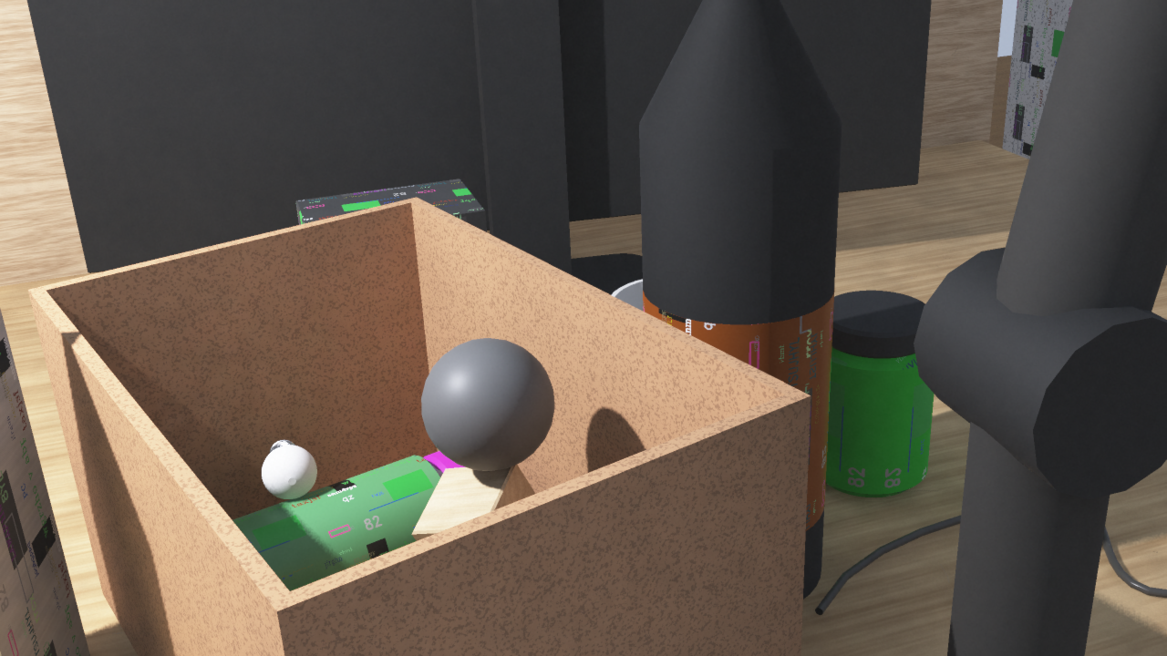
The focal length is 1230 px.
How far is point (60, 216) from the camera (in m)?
1.033
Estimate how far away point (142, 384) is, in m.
0.601
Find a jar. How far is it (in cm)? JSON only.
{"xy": [877, 396], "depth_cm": 65.1}
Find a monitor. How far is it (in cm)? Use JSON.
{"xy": [414, 108], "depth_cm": 85.1}
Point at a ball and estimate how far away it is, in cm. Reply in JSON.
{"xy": [488, 404], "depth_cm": 48.4}
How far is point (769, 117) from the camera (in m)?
0.498
